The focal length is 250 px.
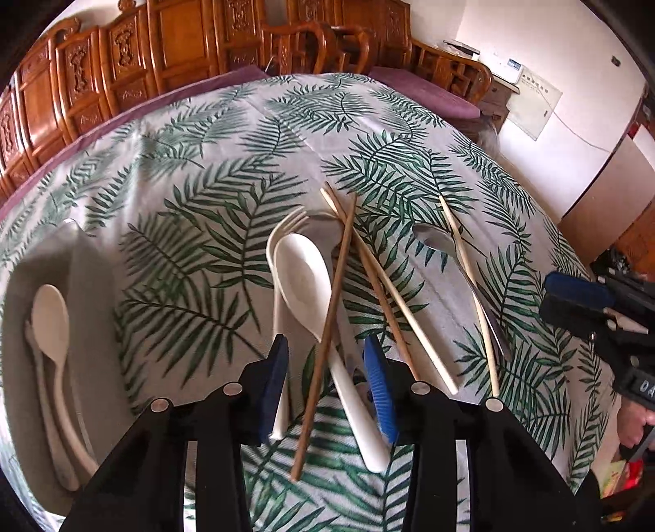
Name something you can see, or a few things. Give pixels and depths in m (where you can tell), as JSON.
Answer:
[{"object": "grey tray", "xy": [25, 295]}, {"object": "white spoon", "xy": [50, 318]}, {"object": "dark chopstick", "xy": [333, 310], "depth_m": 0.154}, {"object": "white fork", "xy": [278, 321], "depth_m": 0.152}]

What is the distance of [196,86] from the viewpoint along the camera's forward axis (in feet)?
2.070

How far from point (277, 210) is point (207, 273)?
0.253 ft

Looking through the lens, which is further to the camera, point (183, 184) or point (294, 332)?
point (183, 184)

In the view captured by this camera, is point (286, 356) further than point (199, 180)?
No

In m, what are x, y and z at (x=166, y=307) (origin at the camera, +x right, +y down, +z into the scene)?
(-0.112, 0.020, 0.149)

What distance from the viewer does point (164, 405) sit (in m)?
0.064

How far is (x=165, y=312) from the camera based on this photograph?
0.147 meters

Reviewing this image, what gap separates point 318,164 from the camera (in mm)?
237

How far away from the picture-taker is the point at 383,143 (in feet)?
0.910

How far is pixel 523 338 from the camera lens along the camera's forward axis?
166 millimetres

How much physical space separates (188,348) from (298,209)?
0.447ft

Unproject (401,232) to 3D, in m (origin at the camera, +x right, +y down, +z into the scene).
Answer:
(0.062, -0.039, 0.203)

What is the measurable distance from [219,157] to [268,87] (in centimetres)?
24.2

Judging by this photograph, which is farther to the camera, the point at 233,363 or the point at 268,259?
the point at 268,259

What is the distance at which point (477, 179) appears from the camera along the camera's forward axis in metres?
0.269

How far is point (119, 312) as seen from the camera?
0.140m

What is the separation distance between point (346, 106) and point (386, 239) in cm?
27.5
